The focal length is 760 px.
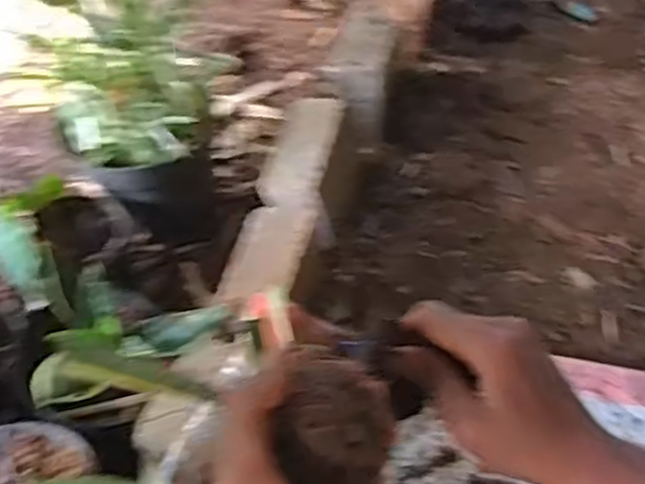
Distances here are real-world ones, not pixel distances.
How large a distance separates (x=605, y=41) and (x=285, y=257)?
86.9 centimetres

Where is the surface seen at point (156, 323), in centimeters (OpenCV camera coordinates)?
(-19.4, 10.0, 92.6)

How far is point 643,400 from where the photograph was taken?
0.921m

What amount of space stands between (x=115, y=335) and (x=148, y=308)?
3.21 inches

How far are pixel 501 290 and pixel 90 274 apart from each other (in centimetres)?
54.6

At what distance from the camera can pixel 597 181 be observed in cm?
124.4

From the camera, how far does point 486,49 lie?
1.478 m

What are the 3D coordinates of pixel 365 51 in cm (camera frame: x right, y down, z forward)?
(7.3, -29.1, 124.3)

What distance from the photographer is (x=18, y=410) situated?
88.0 centimetres

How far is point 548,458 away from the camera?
360 millimetres

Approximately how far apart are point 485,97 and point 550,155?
6.57 inches

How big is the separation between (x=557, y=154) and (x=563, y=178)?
62mm

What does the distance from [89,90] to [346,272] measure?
1.277 feet

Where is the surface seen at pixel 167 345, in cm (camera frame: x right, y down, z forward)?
(-17.7, 12.3, 89.6)

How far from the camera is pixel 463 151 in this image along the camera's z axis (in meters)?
1.296

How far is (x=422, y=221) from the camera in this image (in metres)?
1.146

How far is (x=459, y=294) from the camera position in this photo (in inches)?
42.36

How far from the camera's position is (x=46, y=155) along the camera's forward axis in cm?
134.7
